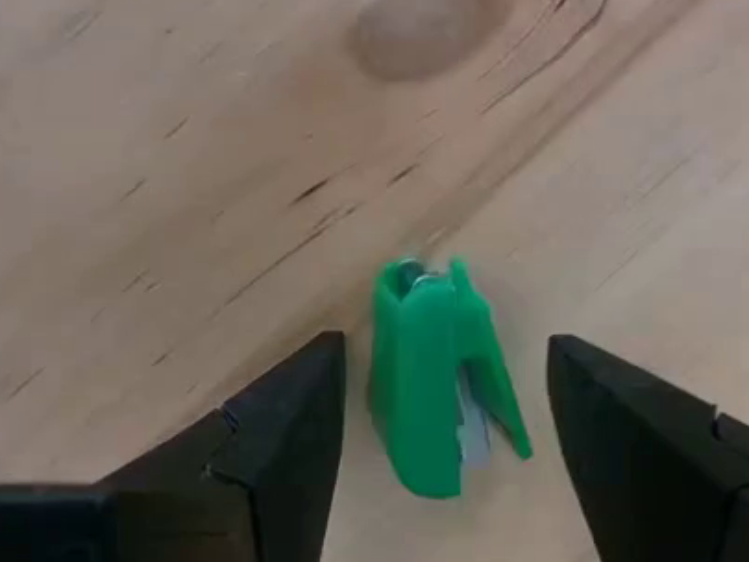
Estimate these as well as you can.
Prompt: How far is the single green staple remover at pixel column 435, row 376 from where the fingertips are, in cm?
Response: around 0.8 centimeters

